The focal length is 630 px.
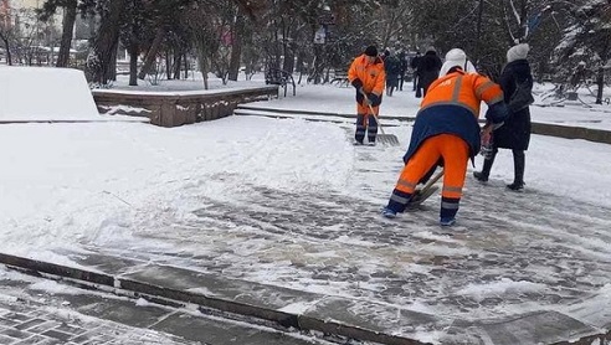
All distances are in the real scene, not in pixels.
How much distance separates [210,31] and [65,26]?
6157 millimetres

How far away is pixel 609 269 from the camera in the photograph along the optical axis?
15.6 feet

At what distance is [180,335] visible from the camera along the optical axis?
350 centimetres

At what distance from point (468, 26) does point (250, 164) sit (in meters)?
21.1

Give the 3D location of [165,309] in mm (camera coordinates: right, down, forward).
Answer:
(-835, 818, 3858)

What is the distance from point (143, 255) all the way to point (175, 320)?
3.51ft

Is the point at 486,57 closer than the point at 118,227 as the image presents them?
No

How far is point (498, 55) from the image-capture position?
26410 millimetres

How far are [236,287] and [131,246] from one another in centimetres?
129

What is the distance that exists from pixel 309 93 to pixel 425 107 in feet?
60.7

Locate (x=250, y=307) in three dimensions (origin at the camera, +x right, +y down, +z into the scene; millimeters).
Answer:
(-316, 770, 3689)

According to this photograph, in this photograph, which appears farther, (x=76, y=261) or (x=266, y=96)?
(x=266, y=96)

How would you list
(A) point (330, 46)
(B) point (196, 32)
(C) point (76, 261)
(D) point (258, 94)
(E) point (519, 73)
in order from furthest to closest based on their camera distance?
1. (A) point (330, 46)
2. (B) point (196, 32)
3. (D) point (258, 94)
4. (E) point (519, 73)
5. (C) point (76, 261)

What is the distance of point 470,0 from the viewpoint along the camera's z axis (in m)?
26.6

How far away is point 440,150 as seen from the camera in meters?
5.78

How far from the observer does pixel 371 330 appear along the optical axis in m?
3.37

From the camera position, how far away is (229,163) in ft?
29.0

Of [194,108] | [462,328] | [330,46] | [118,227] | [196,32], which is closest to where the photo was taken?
[462,328]

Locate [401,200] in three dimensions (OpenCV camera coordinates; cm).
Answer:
(91, 26, 600)

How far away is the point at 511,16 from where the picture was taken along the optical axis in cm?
2209

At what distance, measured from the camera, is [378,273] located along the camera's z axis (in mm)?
4404

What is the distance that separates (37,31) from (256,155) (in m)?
41.1

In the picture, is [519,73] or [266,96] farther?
[266,96]
